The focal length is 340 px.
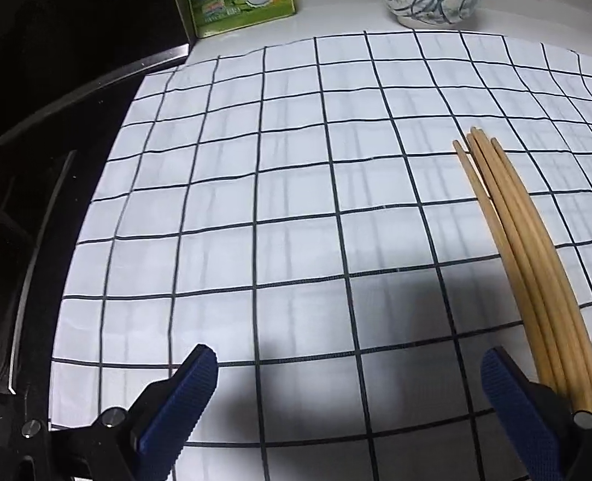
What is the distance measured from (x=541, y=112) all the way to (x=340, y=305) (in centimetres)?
23.6

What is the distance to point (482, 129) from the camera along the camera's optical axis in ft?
0.68

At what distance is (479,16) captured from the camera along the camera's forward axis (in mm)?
325

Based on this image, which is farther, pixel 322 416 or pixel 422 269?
pixel 422 269

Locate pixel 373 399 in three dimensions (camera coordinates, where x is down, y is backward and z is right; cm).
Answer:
(7.0, -13.3, 3.2)

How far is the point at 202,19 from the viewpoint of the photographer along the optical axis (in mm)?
343

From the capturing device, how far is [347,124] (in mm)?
223

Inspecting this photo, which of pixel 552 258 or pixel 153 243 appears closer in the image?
pixel 552 258

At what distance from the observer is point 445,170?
0.626 ft

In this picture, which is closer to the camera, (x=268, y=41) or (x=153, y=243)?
(x=153, y=243)

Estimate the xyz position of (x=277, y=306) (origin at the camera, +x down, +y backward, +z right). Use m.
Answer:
(0.032, -0.164, -0.010)

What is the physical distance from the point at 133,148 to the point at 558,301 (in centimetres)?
30.9

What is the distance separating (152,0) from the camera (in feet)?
0.93

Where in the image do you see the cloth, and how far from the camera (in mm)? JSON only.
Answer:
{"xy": [296, 195], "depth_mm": 197}

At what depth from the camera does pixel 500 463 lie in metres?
0.10

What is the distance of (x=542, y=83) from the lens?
0.754 feet

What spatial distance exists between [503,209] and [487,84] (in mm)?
142

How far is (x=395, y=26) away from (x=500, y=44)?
12.1 cm
